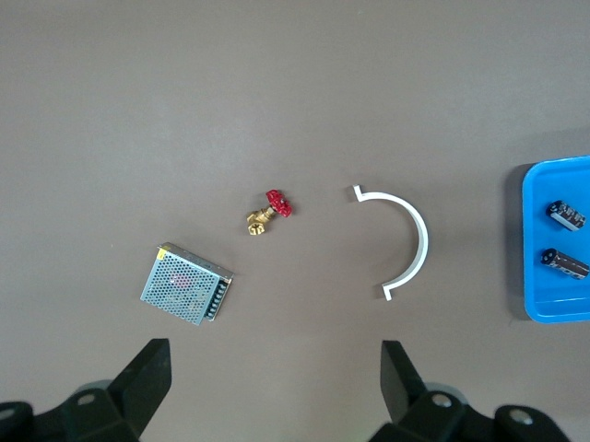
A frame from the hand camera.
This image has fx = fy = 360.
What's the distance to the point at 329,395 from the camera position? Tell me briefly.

Looks like 651 mm.

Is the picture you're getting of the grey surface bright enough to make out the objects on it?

Yes, the lighting is even and bright enough to see the objects clearly.

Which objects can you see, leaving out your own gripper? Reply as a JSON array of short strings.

["metal power supply box", "brass valve with red handle", "white curved handle", "blue tray", "dark cylindrical component", "dark cylindrical component"]

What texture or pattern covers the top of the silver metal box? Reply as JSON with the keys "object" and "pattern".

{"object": "silver metal box", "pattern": "grid of small round holes"}

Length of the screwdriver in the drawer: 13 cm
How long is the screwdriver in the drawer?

The screwdriver in the drawer is 13 cm long.

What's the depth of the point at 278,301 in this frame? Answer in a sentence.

The point at 278,301 sits about 626 mm away.

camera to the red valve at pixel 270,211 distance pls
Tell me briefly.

About 568 mm.

